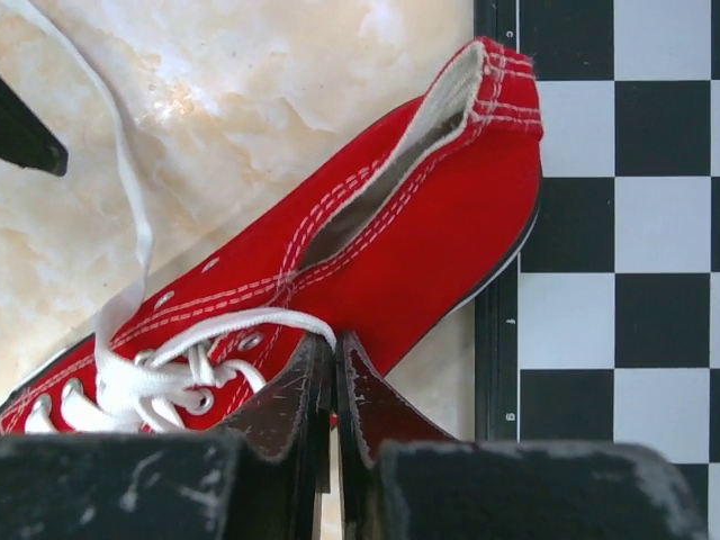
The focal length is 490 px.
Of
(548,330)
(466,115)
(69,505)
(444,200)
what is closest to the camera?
(69,505)

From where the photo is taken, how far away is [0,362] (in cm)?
19.9

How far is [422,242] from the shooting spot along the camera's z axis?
0.465 feet

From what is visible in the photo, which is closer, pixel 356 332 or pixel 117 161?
pixel 356 332

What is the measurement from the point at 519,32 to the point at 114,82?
0.163 m

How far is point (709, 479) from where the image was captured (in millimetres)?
183

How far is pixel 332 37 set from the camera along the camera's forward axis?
0.661ft

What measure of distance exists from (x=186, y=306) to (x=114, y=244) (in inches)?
3.25

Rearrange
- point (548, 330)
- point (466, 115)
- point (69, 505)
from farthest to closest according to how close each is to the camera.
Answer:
point (548, 330) > point (466, 115) > point (69, 505)

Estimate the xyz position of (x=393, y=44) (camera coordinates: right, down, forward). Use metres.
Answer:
(0.014, -0.093, 0.202)

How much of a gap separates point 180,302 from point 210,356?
0.018 metres

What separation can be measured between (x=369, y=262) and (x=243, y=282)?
3.7 cm

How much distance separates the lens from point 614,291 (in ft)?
0.598

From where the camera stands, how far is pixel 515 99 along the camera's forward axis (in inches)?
4.59

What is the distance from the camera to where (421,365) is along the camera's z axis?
0.661ft

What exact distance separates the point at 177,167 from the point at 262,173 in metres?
0.036

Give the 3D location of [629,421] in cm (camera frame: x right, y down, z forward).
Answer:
(10.0, 5.6, 18.2)

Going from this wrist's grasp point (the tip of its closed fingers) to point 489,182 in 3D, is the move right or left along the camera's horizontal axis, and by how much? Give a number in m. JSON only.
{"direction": "right", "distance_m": 0.044}

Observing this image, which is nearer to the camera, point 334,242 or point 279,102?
point 334,242

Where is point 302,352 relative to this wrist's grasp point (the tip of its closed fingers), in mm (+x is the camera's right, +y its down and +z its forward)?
(-6, -1, -28)

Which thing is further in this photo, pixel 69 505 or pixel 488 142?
pixel 488 142

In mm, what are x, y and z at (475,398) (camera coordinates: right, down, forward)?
(43, 48, 183)

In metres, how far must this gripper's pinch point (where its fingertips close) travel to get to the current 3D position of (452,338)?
0.070

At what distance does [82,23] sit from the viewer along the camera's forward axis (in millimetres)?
199

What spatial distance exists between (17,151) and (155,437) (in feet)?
0.441

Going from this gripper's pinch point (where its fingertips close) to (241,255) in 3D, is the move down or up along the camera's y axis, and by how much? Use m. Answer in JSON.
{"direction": "up", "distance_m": 0.026}

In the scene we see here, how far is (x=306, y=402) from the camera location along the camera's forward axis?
9.0 centimetres
